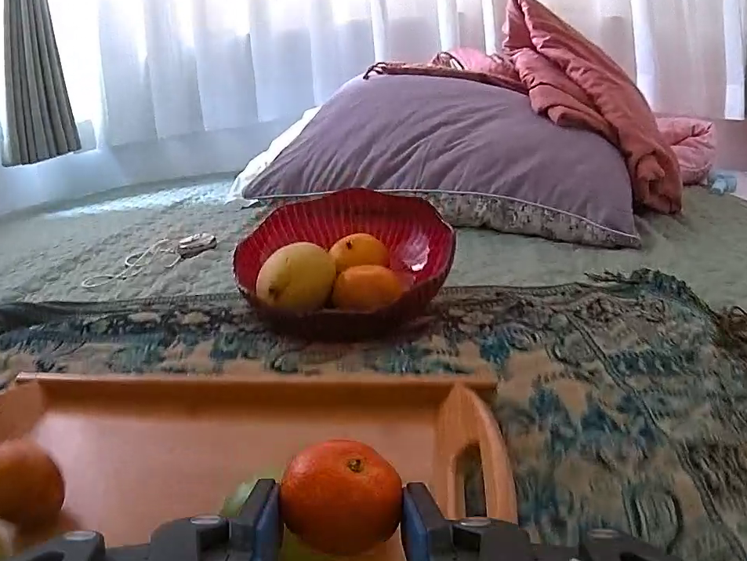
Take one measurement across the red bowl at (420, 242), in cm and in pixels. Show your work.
Physical span ≈ 21.6 cm
Edge pixels: (233, 264), (451, 264)
Span in pixels = 451 - 233 = 218 px
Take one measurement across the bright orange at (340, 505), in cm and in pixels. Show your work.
Physical span ≈ 2.9 cm
Edge pixels: (340, 439), (340, 555)
Span in pixels = 555 - 439 = 116 px
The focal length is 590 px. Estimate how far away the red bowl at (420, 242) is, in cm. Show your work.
Distance from the camera = focal length · physical span / span in pixels = 590 · 21.6 / 218 = 58.5 cm
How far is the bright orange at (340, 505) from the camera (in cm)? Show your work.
Distance from the camera = focal length · physical span / span in pixels = 590 · 2.9 / 116 = 14.8 cm
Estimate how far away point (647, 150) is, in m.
0.83
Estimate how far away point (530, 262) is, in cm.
69.8
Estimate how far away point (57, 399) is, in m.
0.43
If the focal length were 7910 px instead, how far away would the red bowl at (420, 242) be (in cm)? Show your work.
Distance from the camera = focal length · physical span / span in pixels = 7910 · 21.6 / 218 = 783.7 cm
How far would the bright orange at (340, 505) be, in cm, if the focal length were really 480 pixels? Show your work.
Distance from the camera = focal length · physical span / span in pixels = 480 · 2.9 / 116 = 12.0 cm
